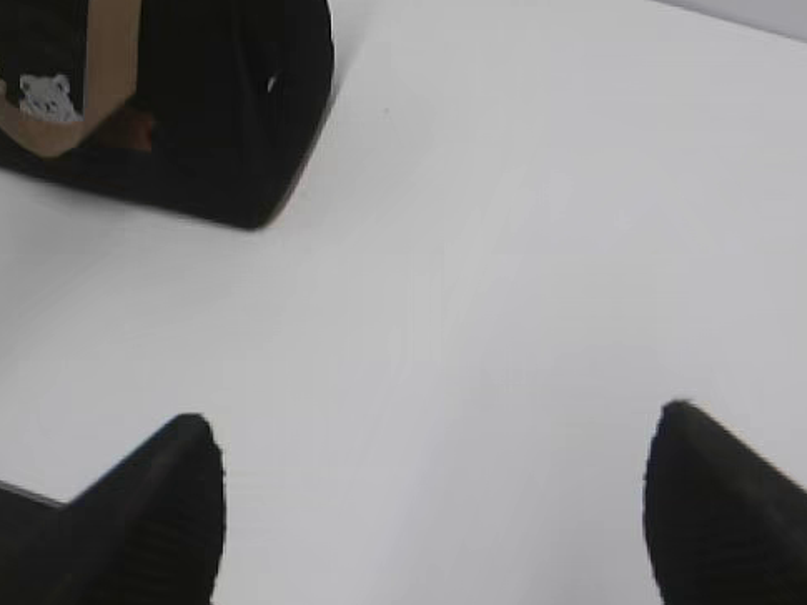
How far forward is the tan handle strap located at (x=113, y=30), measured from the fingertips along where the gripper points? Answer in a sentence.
For the fingertips to be even with the tan handle strap located at (x=113, y=30), the arm must advance 34.9 cm.
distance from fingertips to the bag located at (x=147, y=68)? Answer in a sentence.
The separation between the fingertips and the bag located at (x=147, y=68) measures 39.5 cm.
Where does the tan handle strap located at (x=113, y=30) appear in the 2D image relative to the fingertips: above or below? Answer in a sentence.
In the 2D image, the tan handle strap located at (x=113, y=30) is above the fingertips.
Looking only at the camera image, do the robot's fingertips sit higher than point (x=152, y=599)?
Yes.
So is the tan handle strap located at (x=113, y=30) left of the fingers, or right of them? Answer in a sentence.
The tan handle strap located at (x=113, y=30) is positioned to the gripper's left.
